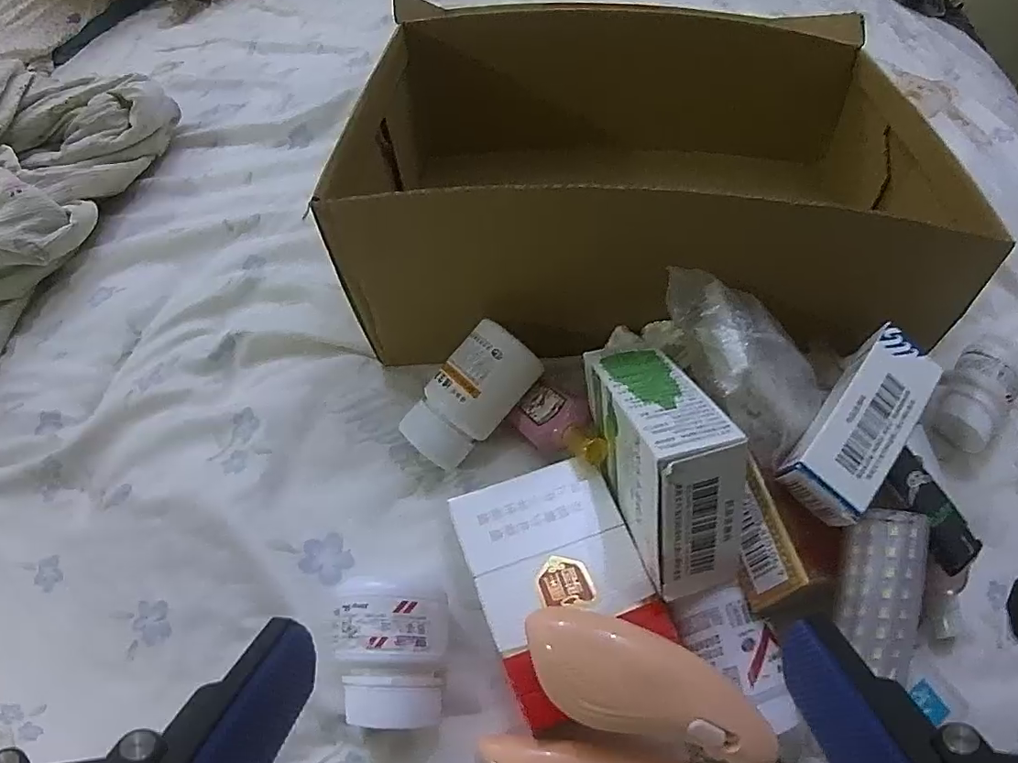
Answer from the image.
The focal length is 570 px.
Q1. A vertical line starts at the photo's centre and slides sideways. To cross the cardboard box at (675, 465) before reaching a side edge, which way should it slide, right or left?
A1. Right.

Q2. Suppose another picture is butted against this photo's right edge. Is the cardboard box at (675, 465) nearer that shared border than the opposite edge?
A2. Yes.

